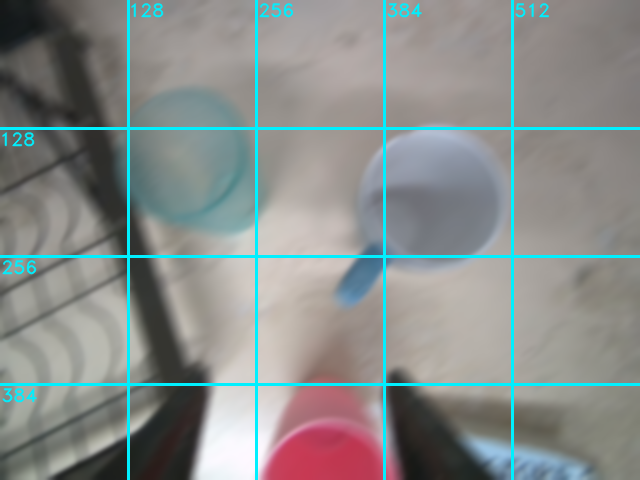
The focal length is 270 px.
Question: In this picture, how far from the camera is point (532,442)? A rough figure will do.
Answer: about 0.23 meters

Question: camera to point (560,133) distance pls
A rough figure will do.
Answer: about 0.29 meters

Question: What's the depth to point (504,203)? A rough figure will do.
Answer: about 0.17 meters

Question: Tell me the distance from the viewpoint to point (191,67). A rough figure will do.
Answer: about 0.29 meters

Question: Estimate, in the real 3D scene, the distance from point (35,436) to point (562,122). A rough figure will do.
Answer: about 0.58 meters

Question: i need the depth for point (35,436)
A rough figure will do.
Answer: about 0.23 meters

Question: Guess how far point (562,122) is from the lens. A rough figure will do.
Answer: about 0.29 meters

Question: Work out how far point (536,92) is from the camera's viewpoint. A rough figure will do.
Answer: about 0.30 meters

